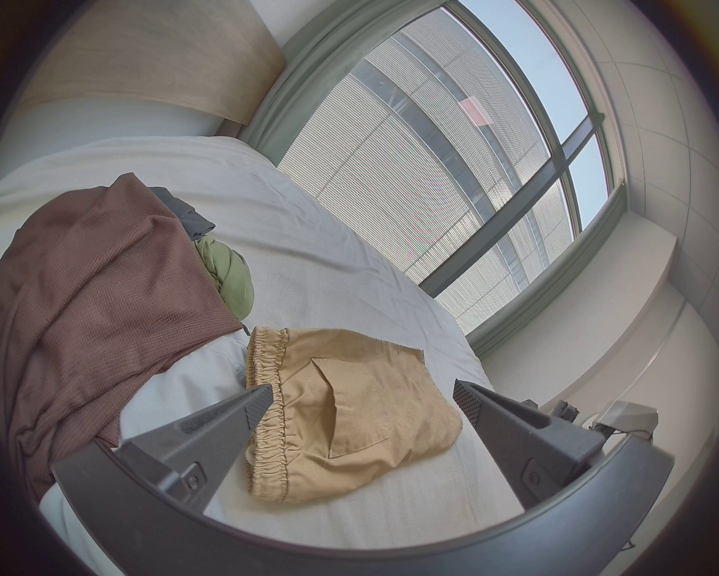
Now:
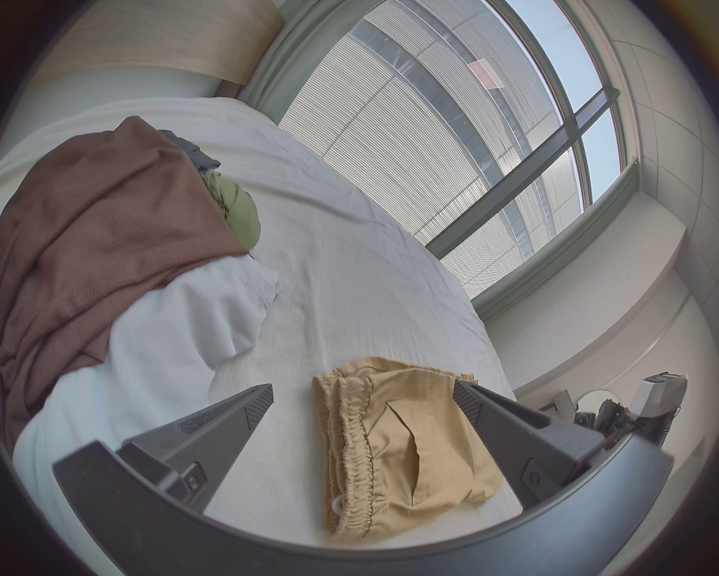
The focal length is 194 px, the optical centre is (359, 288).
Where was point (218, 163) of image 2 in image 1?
[213, 225]
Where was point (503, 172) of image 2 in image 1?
[494, 205]
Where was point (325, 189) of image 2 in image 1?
[320, 238]
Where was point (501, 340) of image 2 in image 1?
[498, 374]
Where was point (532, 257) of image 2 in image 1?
[526, 289]
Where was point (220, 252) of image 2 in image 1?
[214, 334]
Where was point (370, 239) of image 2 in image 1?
[363, 290]
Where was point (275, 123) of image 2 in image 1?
[274, 164]
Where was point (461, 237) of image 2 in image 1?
[454, 276]
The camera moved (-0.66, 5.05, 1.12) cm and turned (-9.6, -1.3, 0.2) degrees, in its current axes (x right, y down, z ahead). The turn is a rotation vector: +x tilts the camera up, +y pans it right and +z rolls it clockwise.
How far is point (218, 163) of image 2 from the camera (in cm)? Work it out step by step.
In image 1: (213, 225)
Lens distortion: too large to triangulate
Depth by eye ≈ 20.7 cm
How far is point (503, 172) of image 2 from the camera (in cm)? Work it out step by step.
In image 1: (494, 205)
Lens distortion: too large to triangulate
Depth by eye ≈ 104.4 cm
